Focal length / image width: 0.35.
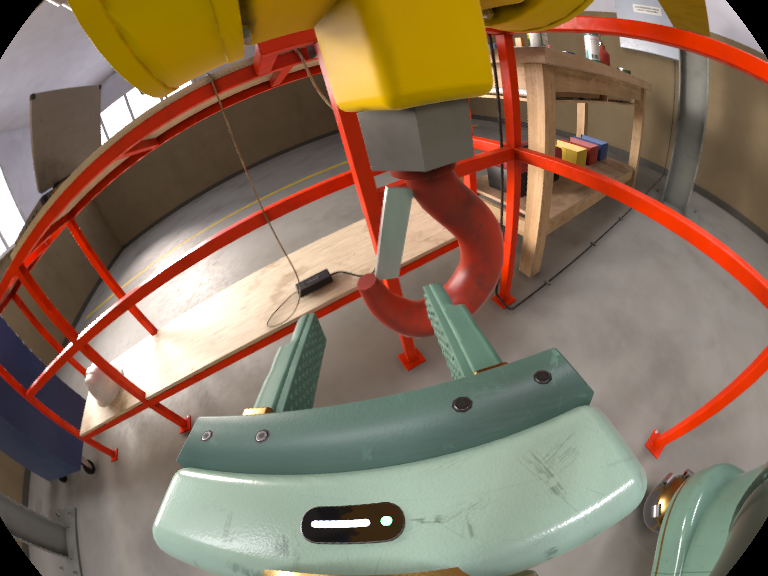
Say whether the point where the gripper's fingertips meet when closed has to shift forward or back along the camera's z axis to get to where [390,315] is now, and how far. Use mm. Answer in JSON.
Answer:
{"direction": "forward", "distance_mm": 29}

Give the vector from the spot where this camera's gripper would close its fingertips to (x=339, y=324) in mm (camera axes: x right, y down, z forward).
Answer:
(-175, 134, 931)

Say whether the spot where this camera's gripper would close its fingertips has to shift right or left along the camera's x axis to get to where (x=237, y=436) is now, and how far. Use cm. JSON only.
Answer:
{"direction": "left", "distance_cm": 3.3}

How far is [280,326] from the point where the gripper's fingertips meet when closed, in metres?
0.720

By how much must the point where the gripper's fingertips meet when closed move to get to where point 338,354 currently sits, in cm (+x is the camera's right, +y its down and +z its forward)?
(-16.3, 23.3, 82.2)

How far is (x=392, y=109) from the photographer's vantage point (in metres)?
0.088

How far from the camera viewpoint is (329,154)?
3.453 metres

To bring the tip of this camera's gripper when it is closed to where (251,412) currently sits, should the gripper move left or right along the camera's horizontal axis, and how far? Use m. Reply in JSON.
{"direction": "left", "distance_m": 0.039}

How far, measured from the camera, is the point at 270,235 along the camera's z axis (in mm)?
1875

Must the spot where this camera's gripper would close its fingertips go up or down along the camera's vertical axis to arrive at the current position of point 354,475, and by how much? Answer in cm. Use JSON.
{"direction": "down", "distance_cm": 2.2}

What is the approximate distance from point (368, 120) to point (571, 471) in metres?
0.137

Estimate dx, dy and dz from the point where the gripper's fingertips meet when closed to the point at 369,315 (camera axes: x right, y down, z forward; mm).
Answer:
(-52, 96, 933)

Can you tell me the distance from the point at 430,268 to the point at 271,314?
71.7 cm

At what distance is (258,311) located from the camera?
863 millimetres

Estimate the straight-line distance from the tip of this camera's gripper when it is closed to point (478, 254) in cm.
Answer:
8.6

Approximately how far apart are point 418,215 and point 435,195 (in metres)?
0.993

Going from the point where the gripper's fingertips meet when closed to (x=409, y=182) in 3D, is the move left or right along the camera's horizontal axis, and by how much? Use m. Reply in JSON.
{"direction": "right", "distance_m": 0.020}

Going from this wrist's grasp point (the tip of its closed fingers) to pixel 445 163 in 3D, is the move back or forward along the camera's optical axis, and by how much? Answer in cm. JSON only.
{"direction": "back", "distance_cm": 3.9}

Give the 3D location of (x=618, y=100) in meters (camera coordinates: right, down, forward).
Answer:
(1.418, -1.134, 0.892)

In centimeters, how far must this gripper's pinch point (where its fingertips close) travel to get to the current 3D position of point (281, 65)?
59.0
